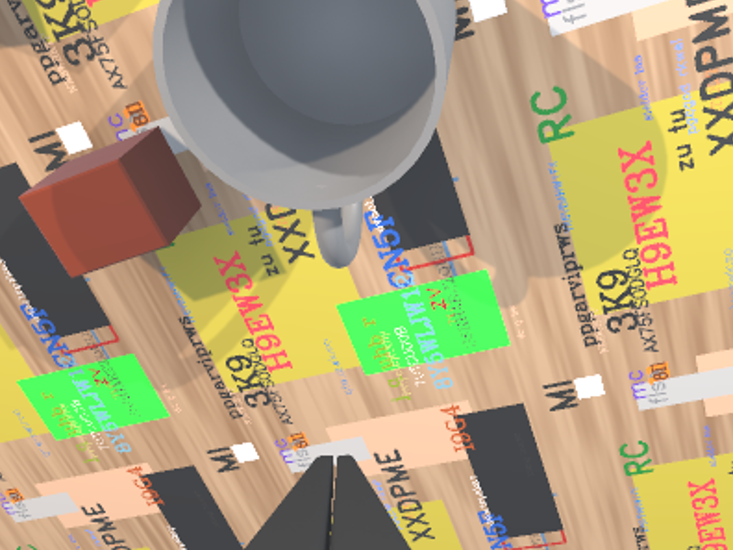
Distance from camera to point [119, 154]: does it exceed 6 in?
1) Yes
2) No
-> 1
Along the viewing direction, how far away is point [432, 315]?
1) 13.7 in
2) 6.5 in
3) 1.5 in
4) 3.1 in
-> 1
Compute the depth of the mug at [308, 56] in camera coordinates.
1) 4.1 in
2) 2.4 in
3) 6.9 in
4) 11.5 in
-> 4
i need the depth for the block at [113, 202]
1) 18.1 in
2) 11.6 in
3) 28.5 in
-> 2
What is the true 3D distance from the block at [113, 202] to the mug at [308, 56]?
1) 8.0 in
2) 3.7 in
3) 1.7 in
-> 2
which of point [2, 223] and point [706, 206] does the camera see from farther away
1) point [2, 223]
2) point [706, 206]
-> 1
